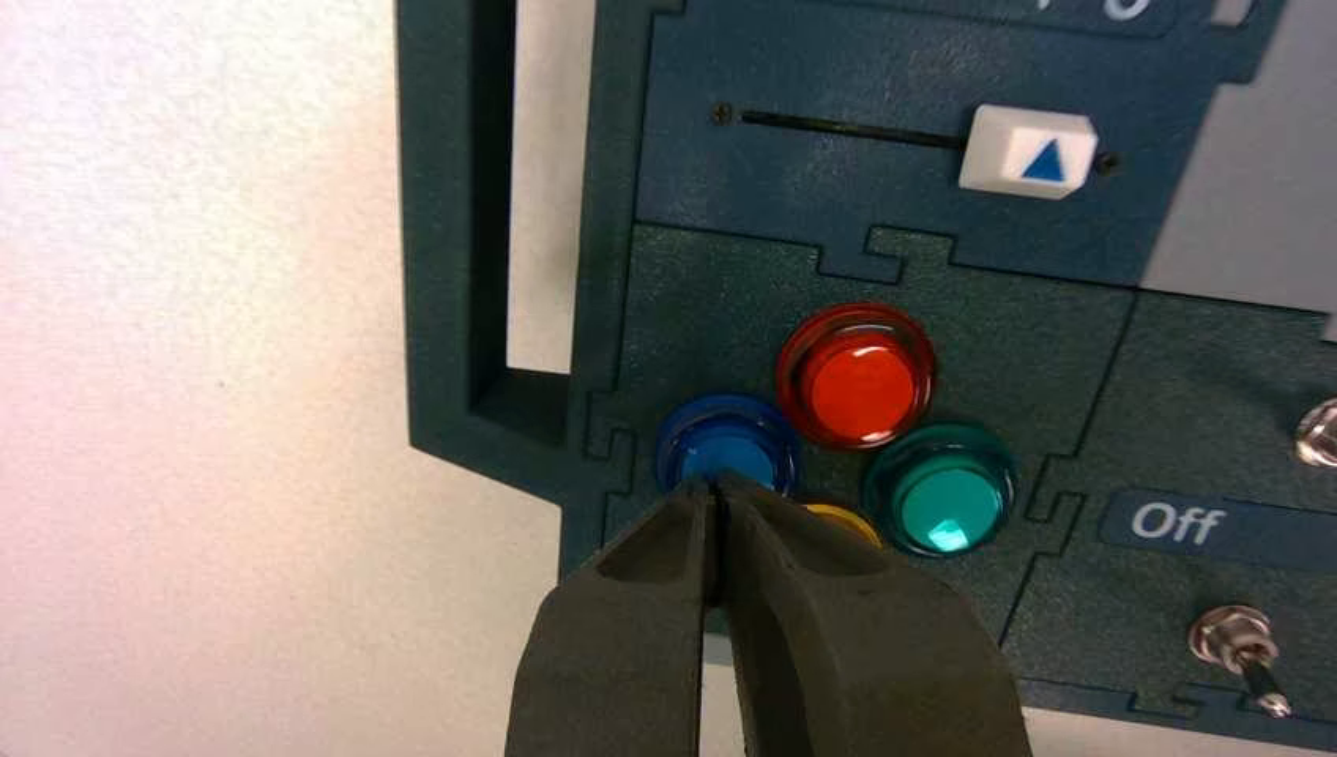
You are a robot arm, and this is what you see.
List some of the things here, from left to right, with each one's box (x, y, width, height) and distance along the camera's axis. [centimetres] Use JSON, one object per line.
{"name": "dark control panel", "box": [399, 0, 938, 749], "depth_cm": 13.2}
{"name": "blue push button", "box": [656, 394, 143, 100], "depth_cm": 14.2}
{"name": "red push button", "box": [777, 303, 158, 145], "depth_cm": 13.2}
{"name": "green push button", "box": [864, 424, 151, 133], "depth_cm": 13.9}
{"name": "metal toggle switch", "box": [1189, 606, 102, 112], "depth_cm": 15.0}
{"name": "metal toggle switch", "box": [1296, 397, 41, 71], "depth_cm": 13.6}

